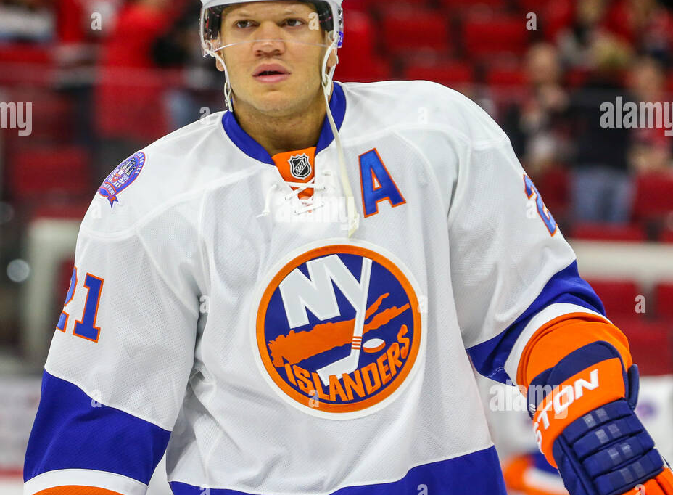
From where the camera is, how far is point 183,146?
7.31 ft

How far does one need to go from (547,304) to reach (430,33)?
547 cm

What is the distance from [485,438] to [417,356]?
198 mm

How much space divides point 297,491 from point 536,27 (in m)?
5.97

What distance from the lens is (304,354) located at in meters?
2.09

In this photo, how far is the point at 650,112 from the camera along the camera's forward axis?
224 inches

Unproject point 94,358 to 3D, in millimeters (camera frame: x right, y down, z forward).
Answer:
(-389, 178, 2139)

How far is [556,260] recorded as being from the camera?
7.17 ft

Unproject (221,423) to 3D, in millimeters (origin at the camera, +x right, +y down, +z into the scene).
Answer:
(-185, 283, 2142)

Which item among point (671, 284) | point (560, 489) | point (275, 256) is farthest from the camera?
point (671, 284)

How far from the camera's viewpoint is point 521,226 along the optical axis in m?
2.18

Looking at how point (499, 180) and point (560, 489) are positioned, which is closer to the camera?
point (499, 180)

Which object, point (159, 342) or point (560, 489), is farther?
point (560, 489)

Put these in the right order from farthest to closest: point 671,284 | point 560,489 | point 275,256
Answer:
1. point 671,284
2. point 560,489
3. point 275,256

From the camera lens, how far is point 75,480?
6.88ft

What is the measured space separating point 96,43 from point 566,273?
4505 mm

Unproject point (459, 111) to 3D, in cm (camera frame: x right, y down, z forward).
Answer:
(20, -23, 222)

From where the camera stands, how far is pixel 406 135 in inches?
85.8

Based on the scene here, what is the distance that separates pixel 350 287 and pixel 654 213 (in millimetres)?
3890

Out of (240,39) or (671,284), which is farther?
(671,284)

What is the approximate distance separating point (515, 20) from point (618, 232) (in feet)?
8.15

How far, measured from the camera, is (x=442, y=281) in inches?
83.9

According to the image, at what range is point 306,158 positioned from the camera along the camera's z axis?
2.20m
